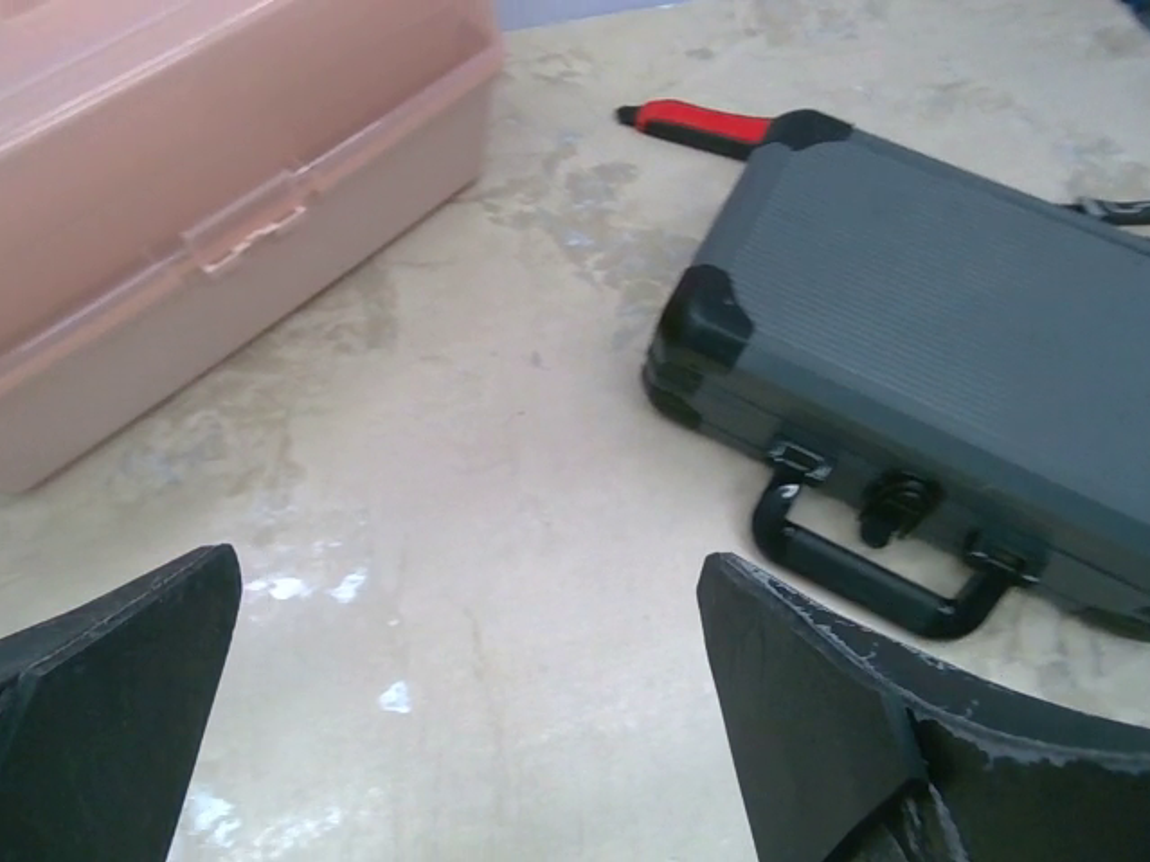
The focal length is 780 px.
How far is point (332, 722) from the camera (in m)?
0.423
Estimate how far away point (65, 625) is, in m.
0.101
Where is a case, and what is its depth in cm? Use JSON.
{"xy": [976, 364], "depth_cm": 41.6}
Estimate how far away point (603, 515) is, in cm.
47.9
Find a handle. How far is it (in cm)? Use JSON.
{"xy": [938, 616], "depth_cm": 43.2}
